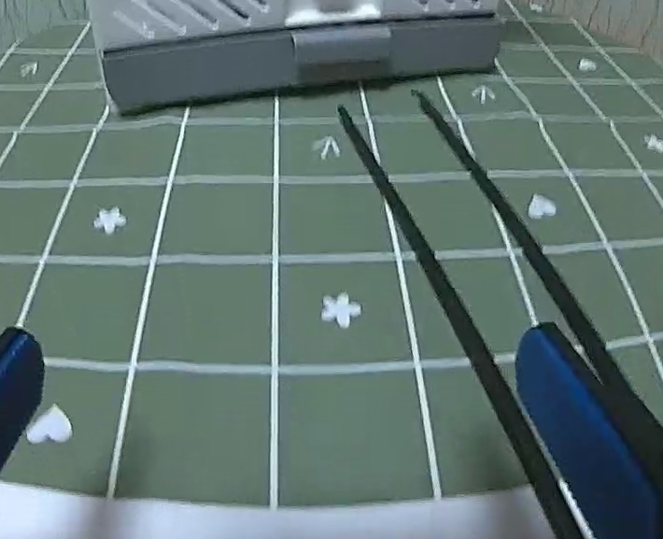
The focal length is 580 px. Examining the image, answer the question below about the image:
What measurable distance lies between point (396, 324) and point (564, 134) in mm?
166

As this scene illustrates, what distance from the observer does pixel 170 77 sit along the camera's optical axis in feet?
0.919

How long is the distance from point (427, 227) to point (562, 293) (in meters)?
0.064

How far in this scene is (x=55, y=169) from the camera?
10.20 inches

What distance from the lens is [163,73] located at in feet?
0.912

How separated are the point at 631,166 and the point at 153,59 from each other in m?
0.262

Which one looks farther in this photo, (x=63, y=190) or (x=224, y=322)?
(x=63, y=190)

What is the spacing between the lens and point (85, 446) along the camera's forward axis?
0.168m

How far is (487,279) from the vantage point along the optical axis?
0.224 metres

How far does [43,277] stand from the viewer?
21.3cm

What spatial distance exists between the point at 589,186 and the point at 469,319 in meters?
0.112

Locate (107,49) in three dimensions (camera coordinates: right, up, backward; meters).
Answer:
(-0.115, 0.112, -0.265)

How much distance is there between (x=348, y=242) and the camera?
0.771 feet

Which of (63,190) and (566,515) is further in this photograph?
(63,190)

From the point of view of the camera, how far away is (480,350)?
7.92 inches

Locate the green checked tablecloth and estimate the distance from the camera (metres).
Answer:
[202, 303], 0.211 metres

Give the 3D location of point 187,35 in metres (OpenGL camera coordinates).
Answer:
(-0.074, 0.120, -0.273)

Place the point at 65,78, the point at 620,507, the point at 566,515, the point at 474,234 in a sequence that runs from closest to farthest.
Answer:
the point at 620,507 → the point at 566,515 → the point at 474,234 → the point at 65,78
